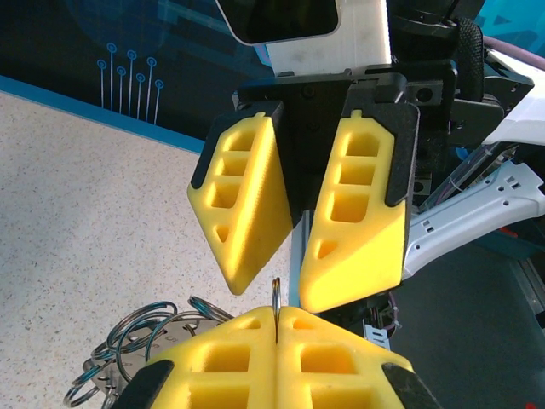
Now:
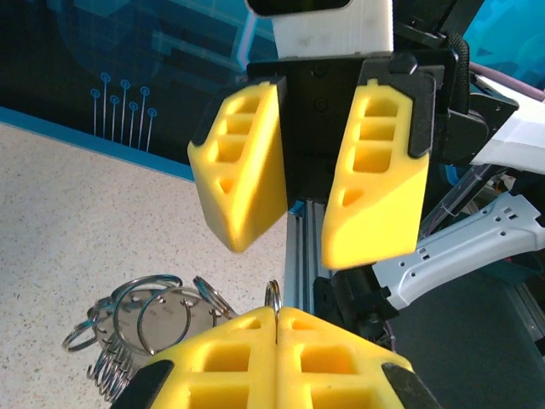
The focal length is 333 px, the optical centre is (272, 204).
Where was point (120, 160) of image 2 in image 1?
[128, 133]
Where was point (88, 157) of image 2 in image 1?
[96, 129]
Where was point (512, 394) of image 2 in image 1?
[508, 362]
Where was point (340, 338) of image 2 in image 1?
on the gripper
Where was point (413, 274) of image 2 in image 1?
[417, 247]
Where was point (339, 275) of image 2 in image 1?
hidden
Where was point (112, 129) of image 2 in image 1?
[120, 102]
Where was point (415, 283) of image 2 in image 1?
[419, 255]
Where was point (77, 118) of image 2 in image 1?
[84, 89]
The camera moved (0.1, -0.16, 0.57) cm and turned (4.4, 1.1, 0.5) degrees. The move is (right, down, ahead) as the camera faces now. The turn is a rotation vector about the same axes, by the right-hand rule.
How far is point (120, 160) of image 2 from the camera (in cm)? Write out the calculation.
In image 1: (128, 133)
Lens distortion: small
Without the rotation = (128, 133) rotated by (-4.4, -1.1, -0.5) degrees = (122, 160)
Parallax in x = 122 - 120 = 2 px, too small to triangulate
Estimated depth ~ 65.1 cm
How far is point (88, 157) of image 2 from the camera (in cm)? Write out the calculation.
In image 1: (96, 129)
Lens distortion: small
Without the rotation = (96, 129) rotated by (-4.4, -1.1, -0.5) degrees = (90, 156)
Parallax in x = 90 - 88 = 2 px, too small to triangulate
Estimated depth ~ 62.7 cm
